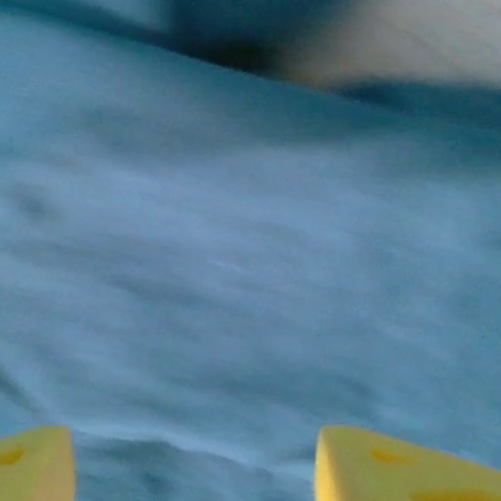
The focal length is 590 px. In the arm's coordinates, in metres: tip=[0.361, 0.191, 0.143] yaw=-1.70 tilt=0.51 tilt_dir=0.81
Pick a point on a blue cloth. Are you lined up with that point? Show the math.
Blue cloth: at (190, 260)
Spot straight below the gripper: (344, 275)
Gap right in the picture ≈ -0.058 m
Gap up in the picture ≈ 0.002 m
Picture right, in the arm's axes = (cos(yaw), sin(yaw)) = (cos(-1.70), sin(-1.70)) = (-0.129, -0.992)
Picture up, in the arm's axes = (-sin(yaw), cos(yaw)) = (0.992, -0.129)
Move = gap right * picture right + gap up * picture up = -0.058 * (-0.129, -0.992) + 0.002 * (0.992, -0.129) = (0.009, 0.057) m
New position = tip + move = (0.361, 0.191) + (0.009, 0.057) = (0.370, 0.248) m
Distance to move = sqrt(0.009^2 + 0.057^2) = 0.058 m
Lined up (within 0.02 m)? 0.058 >= 0.02, so no
